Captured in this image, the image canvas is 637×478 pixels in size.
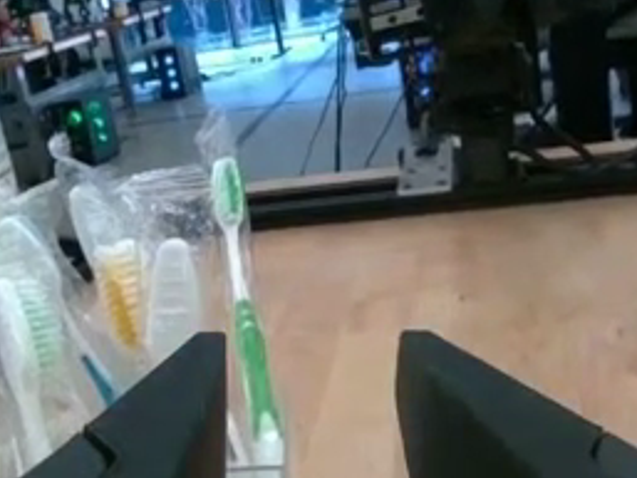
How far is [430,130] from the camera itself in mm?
835

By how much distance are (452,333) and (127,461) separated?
1.578 feet

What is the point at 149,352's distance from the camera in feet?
0.654

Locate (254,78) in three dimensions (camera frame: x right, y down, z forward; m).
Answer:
(-0.466, -1.139, 5.636)

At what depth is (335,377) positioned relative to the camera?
1.647ft

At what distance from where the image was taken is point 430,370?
0.094 meters

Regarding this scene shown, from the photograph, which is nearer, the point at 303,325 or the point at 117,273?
the point at 117,273

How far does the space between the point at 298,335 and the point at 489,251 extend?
18.3cm

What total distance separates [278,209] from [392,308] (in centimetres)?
24.9

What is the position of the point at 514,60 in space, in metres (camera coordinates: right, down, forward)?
(0.166, -0.154, 0.708)

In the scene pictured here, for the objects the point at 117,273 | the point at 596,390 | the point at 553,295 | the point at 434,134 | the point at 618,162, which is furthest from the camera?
the point at 434,134

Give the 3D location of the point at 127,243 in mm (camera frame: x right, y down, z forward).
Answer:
(-53, 1, 218)

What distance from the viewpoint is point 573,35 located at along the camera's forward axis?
1195 mm

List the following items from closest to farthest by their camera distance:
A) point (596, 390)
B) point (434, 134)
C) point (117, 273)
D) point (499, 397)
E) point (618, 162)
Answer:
1. point (499, 397)
2. point (117, 273)
3. point (596, 390)
4. point (618, 162)
5. point (434, 134)

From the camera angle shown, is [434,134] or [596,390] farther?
[434,134]

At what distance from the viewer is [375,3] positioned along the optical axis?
58.6cm

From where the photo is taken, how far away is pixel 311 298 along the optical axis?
62.3cm

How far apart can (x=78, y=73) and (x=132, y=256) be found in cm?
544.1

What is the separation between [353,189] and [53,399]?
25.08 inches

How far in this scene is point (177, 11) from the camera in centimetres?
552.9

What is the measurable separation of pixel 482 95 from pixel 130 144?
4.588 meters

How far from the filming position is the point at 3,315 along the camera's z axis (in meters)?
0.210

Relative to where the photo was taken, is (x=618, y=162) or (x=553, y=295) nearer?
(x=553, y=295)
